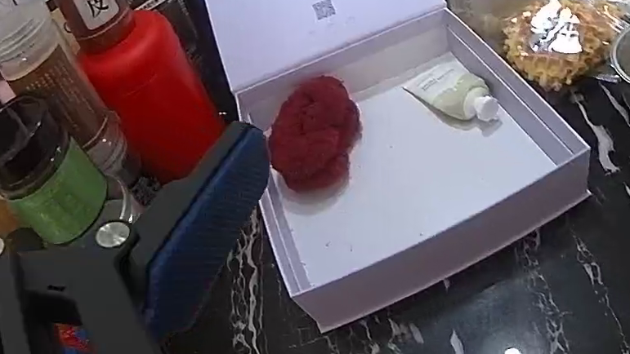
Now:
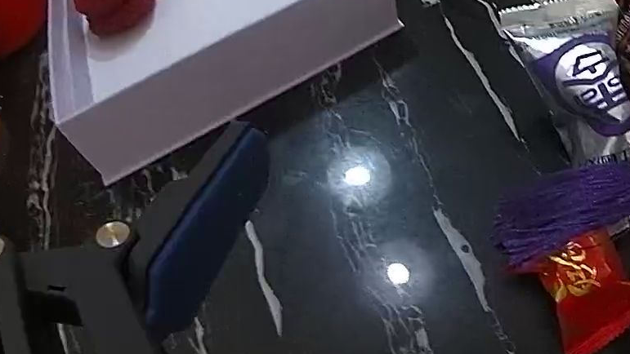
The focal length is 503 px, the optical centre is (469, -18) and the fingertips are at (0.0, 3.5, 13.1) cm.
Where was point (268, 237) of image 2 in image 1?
out of view
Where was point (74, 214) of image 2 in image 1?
out of view
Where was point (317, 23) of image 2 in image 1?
[527, 205]
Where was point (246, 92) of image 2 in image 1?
[459, 259]
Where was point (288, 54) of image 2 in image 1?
[500, 230]
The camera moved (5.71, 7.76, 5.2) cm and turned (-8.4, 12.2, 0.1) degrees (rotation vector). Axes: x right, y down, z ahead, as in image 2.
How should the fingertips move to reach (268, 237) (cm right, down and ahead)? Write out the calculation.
Match in image 1: out of view, so can't triangulate
Depth by eye ≈ 21.4 cm
Right of the camera ≈ -10.1 cm
Down from the camera ≈ 12.8 cm
From the fingertips = (right, down, depth) - fingertips = (-10.1, 12.8, 21.4) - (0.0, 3.5, 13.1) = (-10.1, 9.3, 8.3) cm
Would the fingertips close on that exact spot? no
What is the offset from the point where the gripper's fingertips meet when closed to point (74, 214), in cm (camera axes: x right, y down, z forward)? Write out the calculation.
Match in image 1: out of view, so can't triangulate
Depth by eye ≈ 20.4 cm
Right of the camera ≈ -23.3 cm
Down from the camera ≈ 13.7 cm
From the fingertips = (right, down, depth) - fingertips = (-23.3, 13.7, 20.4) - (0.0, 3.5, 13.1) = (-23.3, 10.2, 7.3) cm
Would the fingertips close on that exact spot? no
